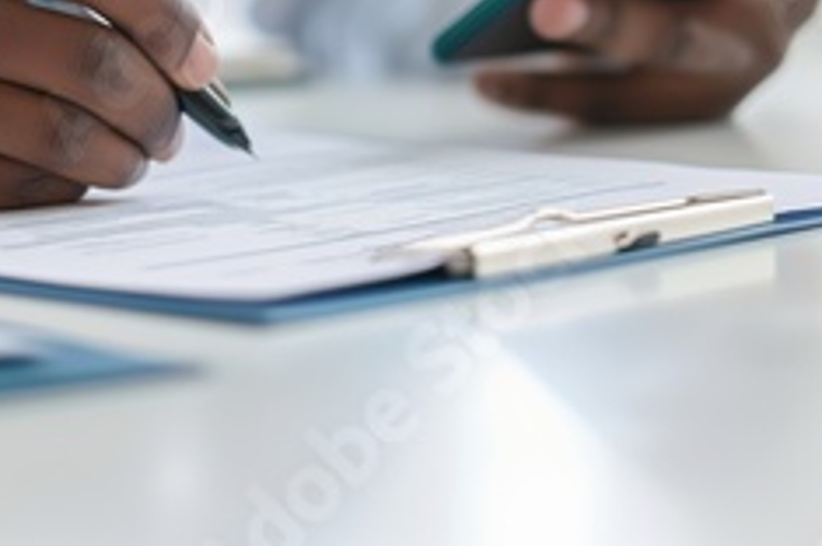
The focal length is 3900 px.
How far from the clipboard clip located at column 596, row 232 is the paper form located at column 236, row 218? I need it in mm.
84 millimetres

